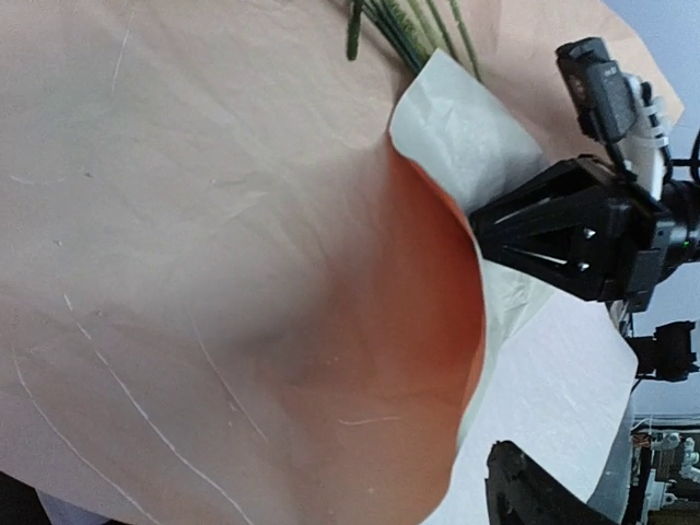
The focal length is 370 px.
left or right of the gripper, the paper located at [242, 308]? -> Left, judging by the image.
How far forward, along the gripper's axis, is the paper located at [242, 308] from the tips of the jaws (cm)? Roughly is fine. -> Approx. 4 centimeters.
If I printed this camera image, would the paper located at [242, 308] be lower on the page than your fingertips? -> No.
